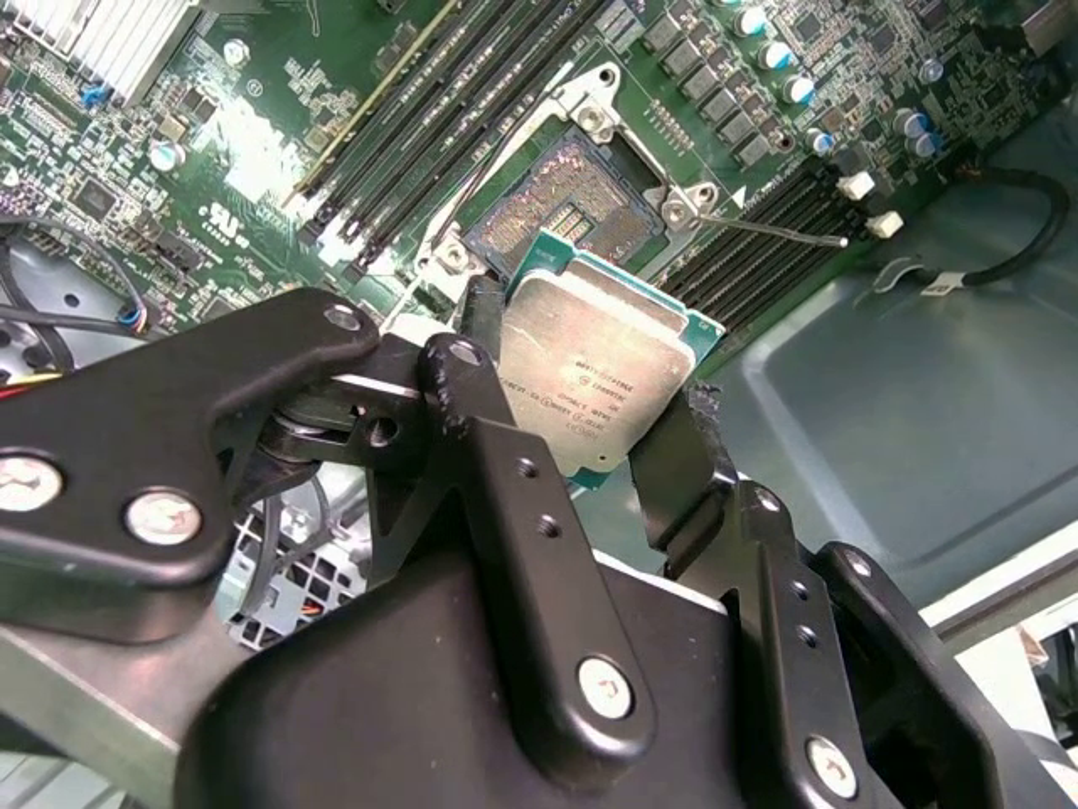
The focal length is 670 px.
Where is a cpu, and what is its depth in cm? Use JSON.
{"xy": [593, 337], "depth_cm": 13.8}
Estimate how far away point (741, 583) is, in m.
0.099
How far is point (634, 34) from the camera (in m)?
0.219
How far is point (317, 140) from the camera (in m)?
0.234
